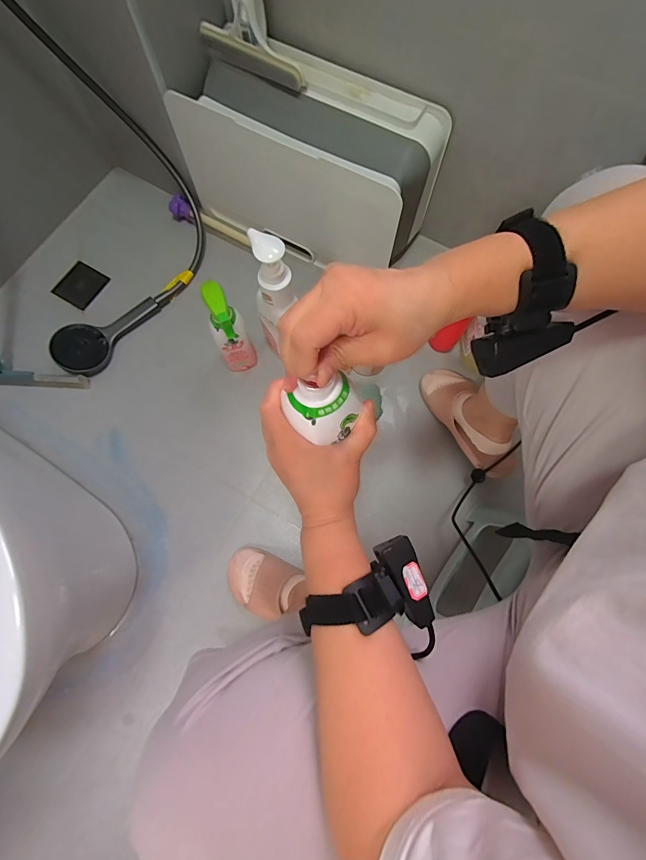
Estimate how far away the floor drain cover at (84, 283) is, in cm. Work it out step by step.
Edge pixels: (95, 268), (66, 302)
Actual span ≈ 10.4 cm
Span in pixels = sqrt((95 - 66)^2 + (302 - 268)^2) = 45 px
Focal length ≈ 390 px
Distance = focal length * actual span / span in pixels = 390 * 10.4 / 45 = 90.1 cm
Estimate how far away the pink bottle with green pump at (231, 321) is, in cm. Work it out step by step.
Edge pixels: (207, 280), (245, 371)
Actual span ≈ 18.2 cm
Span in pixels = sqrt((245 - 207)^2 + (371 - 280)^2) = 99 px
Distance = focal length * actual span / span in pixels = 390 * 18.2 / 99 = 71.7 cm
